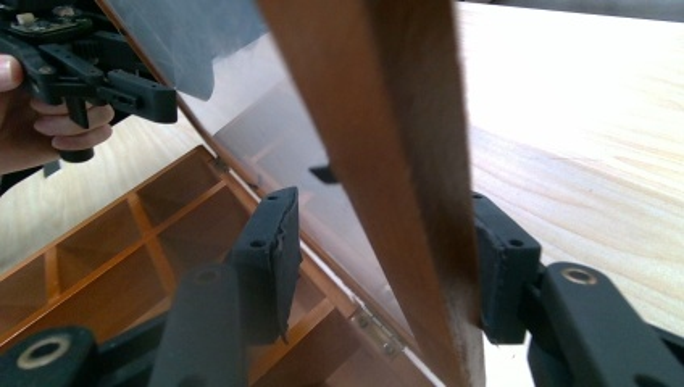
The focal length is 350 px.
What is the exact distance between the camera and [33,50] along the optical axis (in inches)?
8.16

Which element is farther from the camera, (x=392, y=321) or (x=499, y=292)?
(x=392, y=321)

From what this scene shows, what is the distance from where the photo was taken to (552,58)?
31.9 centimetres

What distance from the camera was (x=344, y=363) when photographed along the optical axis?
186 mm

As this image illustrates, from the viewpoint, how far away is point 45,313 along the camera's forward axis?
206mm

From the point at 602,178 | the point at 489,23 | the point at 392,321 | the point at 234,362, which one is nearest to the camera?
the point at 234,362

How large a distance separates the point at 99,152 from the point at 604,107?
1.806 ft

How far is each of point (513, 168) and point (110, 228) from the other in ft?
0.981

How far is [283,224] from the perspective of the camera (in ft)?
0.278

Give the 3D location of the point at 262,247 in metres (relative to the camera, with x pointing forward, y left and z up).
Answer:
(0.073, 0.016, -0.011)

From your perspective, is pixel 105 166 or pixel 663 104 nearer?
pixel 663 104

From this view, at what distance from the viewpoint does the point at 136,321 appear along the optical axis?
0.243m

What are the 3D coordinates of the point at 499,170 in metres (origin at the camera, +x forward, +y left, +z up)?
(0.250, -0.113, 0.016)

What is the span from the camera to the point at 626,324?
0.056 meters

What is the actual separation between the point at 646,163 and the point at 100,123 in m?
0.392

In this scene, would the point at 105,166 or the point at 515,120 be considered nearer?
the point at 515,120

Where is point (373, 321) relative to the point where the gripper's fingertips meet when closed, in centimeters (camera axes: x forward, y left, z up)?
(3.7, -0.5, -4.8)

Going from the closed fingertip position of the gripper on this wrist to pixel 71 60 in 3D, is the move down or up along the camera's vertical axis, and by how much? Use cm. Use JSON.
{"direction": "up", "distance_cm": 8.6}

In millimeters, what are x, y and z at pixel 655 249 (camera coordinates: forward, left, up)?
(185, -167, -30)

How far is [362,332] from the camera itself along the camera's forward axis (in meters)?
0.147

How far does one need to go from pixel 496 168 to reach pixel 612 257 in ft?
0.294

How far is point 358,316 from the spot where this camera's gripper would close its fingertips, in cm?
6.2

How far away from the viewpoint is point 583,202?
0.215 metres

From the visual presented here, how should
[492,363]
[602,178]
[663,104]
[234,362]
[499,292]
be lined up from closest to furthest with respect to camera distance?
[234,362] < [499,292] < [492,363] < [602,178] < [663,104]

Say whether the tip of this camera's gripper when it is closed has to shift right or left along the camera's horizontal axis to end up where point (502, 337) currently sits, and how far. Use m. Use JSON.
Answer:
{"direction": "right", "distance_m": 0.028}

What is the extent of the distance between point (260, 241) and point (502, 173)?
8.58 inches

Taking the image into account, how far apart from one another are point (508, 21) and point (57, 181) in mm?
569
